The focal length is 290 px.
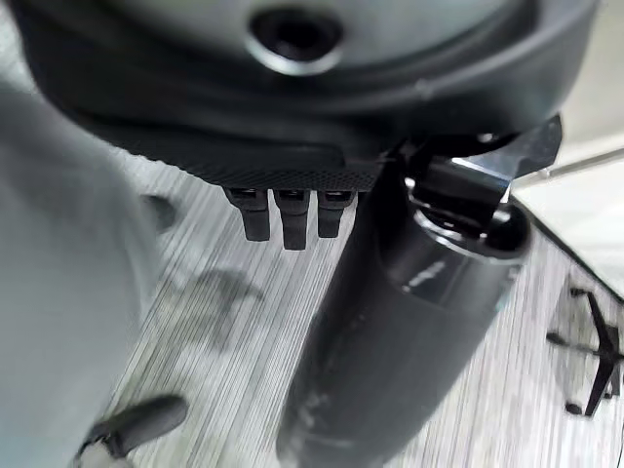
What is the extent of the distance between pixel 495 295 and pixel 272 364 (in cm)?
67.8

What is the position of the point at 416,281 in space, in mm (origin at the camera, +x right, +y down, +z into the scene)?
(18, 7, 61)

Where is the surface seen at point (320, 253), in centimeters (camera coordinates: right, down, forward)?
(-1.9, 2.0, 77.3)

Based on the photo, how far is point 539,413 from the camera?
4.302 feet

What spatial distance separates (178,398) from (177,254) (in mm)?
272

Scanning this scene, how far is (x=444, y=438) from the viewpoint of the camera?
946 mm

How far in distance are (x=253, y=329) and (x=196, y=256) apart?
19.7cm

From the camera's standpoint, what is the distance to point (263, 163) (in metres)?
0.07

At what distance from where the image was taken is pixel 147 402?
21.11 inches

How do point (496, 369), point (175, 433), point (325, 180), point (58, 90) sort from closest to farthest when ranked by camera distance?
1. point (58, 90)
2. point (325, 180)
3. point (175, 433)
4. point (496, 369)

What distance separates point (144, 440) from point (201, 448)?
11.3 cm

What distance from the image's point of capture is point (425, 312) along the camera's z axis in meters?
0.06

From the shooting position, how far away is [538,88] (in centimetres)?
5.0

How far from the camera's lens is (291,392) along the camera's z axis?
0.10 metres

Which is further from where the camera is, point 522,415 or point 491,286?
point 522,415

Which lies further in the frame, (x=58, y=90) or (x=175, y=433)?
(x=175, y=433)

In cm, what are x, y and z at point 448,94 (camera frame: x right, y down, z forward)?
(2.0, -2.6, 5.0)

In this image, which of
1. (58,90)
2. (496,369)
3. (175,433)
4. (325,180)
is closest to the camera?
(58,90)

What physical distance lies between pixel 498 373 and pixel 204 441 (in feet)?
3.58

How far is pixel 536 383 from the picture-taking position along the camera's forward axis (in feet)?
4.34

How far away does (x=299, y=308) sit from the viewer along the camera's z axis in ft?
2.37

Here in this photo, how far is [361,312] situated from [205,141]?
0.167 ft
